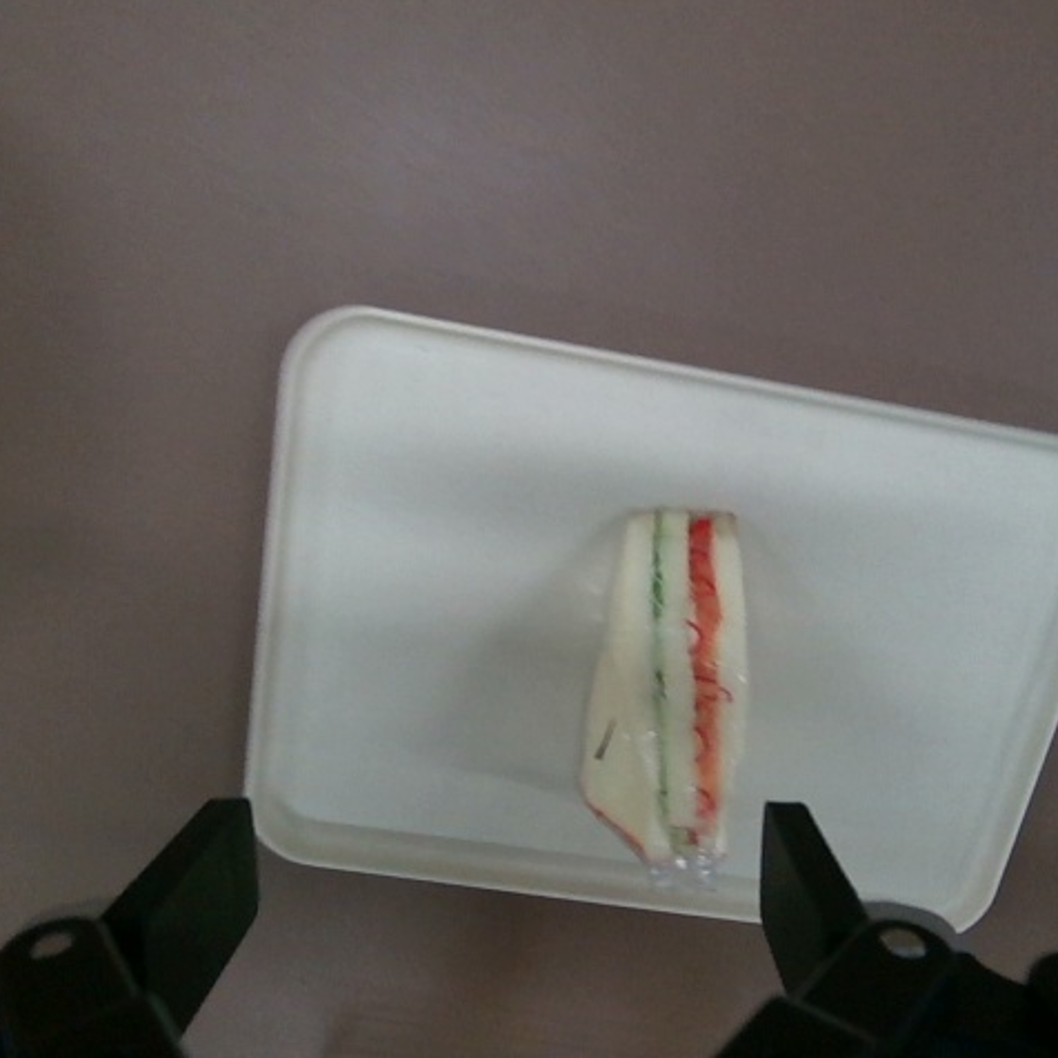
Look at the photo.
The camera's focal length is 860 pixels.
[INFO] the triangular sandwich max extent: 15.0 cm
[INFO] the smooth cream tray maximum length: 38.5 cm
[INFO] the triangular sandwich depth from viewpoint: 34.8 cm
